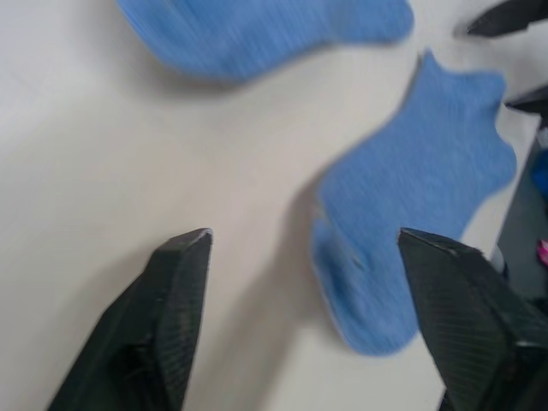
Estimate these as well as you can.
1. Please determine whether pixel (41, 72) is closer to the camera than pixel (392, 205). Answer yes or no.
yes
2. What distance is pixel (364, 50) from the camera at?
around 19.8 centimetres
3. Pixel (113, 90) and pixel (482, 27): which is further from the camera?
pixel (482, 27)
4. Is pixel (471, 87) more remote from the camera than pixel (230, 318)? Answer yes or no.
yes
